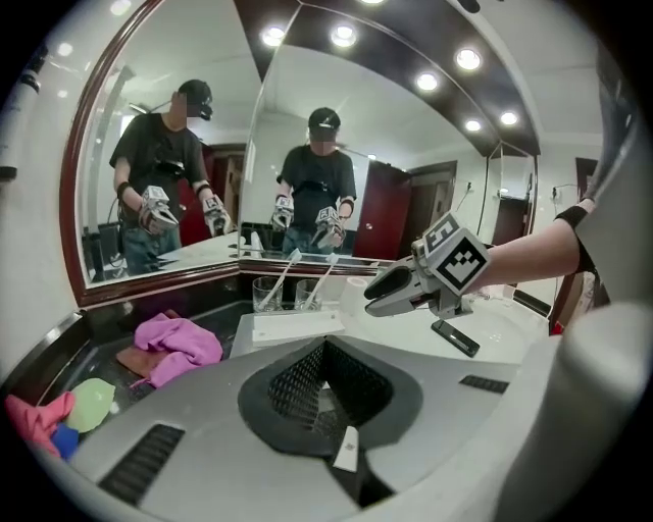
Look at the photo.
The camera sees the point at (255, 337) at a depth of 25 cm.
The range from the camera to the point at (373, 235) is 202 cm.
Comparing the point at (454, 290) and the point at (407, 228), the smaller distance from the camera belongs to the point at (454, 290).
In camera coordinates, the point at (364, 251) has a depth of 207 cm.
